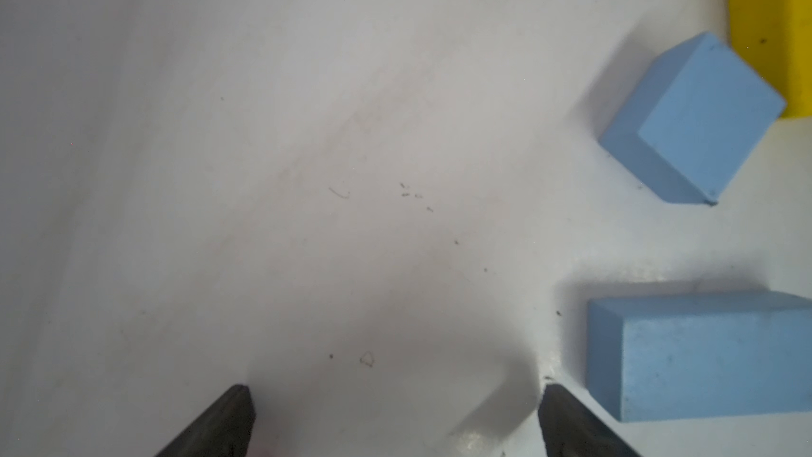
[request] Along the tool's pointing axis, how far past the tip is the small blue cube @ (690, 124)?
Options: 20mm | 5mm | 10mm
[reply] 20mm
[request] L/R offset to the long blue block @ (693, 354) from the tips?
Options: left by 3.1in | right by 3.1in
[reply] right by 3.1in
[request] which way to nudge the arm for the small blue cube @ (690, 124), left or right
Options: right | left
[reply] right
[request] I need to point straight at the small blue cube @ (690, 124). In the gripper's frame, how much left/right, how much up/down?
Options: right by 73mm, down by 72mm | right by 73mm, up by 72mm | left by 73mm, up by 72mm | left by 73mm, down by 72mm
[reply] right by 73mm, up by 72mm
